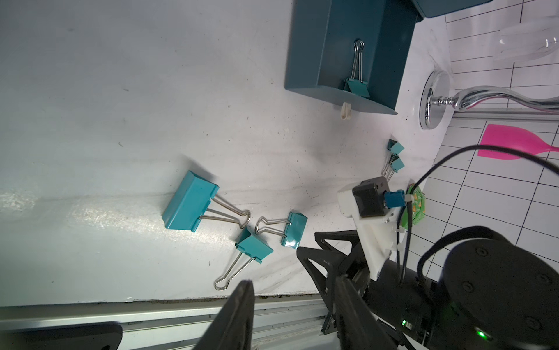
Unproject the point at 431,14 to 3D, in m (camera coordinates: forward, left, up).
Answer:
(0.264, -0.193, 0.204)

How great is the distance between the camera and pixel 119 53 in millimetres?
149

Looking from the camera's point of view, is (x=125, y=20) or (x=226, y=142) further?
(x=226, y=142)

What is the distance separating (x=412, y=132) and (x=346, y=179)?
0.986 feet

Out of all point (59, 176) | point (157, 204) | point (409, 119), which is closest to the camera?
point (59, 176)

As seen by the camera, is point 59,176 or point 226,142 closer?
point 59,176

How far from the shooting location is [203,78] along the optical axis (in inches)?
7.45

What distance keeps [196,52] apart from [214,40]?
0.021m

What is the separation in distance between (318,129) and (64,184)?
27.7cm

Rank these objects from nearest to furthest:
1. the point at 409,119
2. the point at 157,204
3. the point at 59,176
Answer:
the point at 59,176 < the point at 157,204 < the point at 409,119

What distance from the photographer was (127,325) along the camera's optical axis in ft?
0.660

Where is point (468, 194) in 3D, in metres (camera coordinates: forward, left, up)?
(0.704, -0.643, -0.062)

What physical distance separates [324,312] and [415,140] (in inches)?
19.83

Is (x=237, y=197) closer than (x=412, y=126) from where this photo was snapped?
Yes

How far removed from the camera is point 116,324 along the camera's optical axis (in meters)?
0.192

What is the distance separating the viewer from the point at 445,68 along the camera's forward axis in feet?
1.978

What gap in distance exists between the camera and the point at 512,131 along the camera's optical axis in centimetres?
48.2

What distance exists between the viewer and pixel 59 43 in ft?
0.427

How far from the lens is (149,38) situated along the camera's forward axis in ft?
0.516

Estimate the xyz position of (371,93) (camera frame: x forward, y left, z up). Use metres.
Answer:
(0.346, -0.145, 0.136)

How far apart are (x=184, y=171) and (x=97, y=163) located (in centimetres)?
6.4

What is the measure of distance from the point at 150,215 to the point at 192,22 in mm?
171

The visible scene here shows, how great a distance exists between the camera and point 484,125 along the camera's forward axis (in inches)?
28.95
